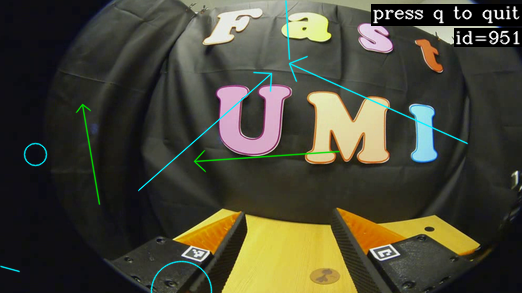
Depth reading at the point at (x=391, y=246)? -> approx. 2.2 inches
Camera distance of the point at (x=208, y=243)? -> approx. 3.6 inches
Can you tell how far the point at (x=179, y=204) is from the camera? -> approx. 28.5 inches
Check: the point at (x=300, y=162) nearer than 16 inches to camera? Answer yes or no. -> no
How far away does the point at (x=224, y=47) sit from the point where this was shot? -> approx. 26.6 inches
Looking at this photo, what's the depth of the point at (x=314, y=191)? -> approx. 24.7 inches
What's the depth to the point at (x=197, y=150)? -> approx. 28.1 inches
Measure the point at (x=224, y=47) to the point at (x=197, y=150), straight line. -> approx. 22.5 inches
